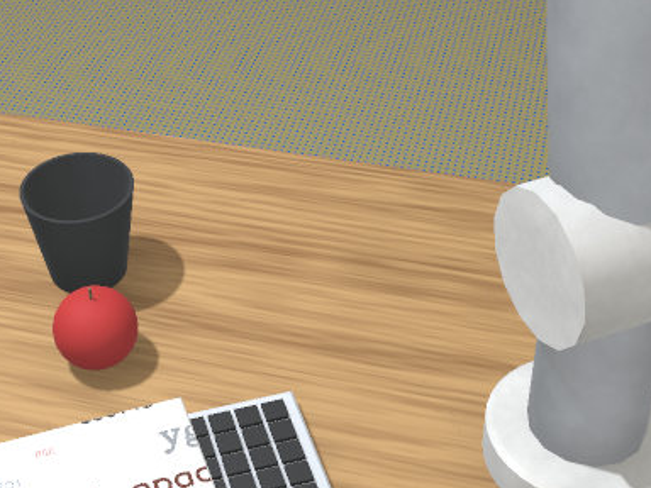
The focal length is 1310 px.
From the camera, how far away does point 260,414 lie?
2.988 ft

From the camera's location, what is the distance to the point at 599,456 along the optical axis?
84.7 cm

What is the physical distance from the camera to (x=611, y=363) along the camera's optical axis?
2.603ft

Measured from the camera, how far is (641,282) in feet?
2.415

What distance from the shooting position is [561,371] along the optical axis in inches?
32.09

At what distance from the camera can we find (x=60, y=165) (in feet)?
3.352

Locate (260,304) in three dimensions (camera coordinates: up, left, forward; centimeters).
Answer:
(-4.7, 5.1, 101.6)

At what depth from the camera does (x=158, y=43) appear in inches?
101.70

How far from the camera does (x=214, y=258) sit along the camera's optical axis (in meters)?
1.056

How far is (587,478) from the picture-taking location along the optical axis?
33.30 inches

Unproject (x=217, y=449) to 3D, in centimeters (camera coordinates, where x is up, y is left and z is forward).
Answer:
(-13.9, 7.3, 88.6)
